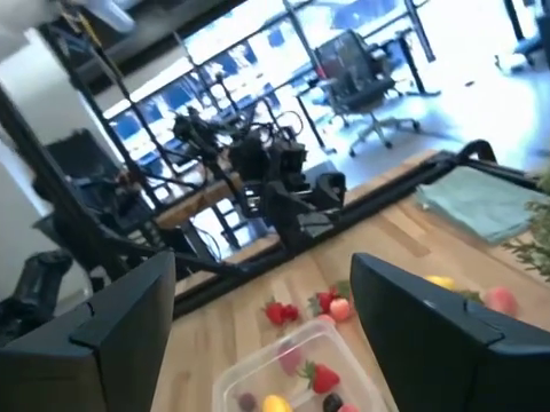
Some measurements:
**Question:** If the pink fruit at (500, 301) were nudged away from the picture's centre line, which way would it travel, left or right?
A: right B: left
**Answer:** A

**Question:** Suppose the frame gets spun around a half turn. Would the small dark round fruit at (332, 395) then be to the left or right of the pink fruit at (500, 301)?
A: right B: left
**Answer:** A

